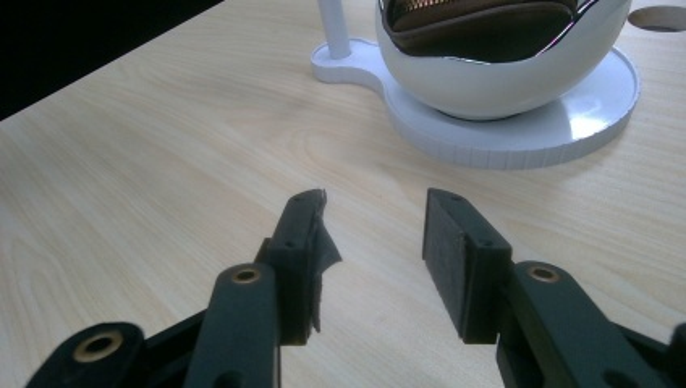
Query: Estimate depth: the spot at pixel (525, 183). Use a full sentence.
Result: From the viewpoint of this photo, the spot at pixel (525, 183) is 0.204 m away.
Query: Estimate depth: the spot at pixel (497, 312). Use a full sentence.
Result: From the viewpoint of this photo, the spot at pixel (497, 312) is 0.075 m away.
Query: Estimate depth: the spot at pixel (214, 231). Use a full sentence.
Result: From the viewpoint of this photo, the spot at pixel (214, 231) is 0.228 m away.
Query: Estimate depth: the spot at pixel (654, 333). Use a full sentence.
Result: From the viewpoint of this photo, the spot at pixel (654, 333) is 0.141 m away.
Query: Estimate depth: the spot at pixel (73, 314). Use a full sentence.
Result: From the viewpoint of this photo, the spot at pixel (73, 314) is 0.206 m away.
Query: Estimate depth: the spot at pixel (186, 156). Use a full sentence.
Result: From the viewpoint of this photo, the spot at pixel (186, 156) is 0.292 m away.
